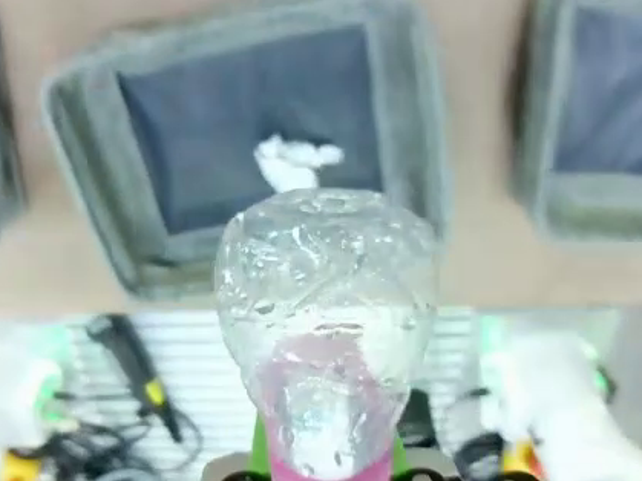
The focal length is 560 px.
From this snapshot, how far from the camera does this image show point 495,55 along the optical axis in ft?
1.465

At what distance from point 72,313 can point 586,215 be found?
53.6 cm

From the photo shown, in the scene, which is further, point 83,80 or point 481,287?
point 481,287

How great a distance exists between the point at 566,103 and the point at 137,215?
1.316 ft

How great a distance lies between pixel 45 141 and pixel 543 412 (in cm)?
56.8

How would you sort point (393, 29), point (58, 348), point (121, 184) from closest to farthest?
point (393, 29) < point (121, 184) < point (58, 348)

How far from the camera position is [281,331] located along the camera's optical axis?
99mm

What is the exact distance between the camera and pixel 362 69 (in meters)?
0.444

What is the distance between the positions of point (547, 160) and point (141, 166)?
34.6cm

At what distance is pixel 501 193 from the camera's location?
0.513 m

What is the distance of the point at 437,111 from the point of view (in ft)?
1.304

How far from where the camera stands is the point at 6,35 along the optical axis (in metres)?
0.413

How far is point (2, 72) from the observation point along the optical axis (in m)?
0.429

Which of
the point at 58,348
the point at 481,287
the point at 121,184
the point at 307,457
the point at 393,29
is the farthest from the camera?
the point at 58,348

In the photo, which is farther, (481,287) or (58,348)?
(58,348)

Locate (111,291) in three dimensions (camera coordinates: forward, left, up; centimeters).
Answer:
(55.3, 21.9, -5.2)

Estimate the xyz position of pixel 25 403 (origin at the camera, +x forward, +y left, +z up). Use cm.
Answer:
(69.5, 42.1, -22.9)

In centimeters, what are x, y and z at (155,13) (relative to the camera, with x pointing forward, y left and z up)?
(41.8, 13.2, 18.8)

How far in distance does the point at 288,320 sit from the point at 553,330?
622 mm

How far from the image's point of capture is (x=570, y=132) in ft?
1.560

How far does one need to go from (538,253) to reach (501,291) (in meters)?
0.057

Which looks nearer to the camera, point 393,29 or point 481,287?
point 393,29

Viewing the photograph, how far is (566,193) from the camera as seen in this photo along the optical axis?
502 mm
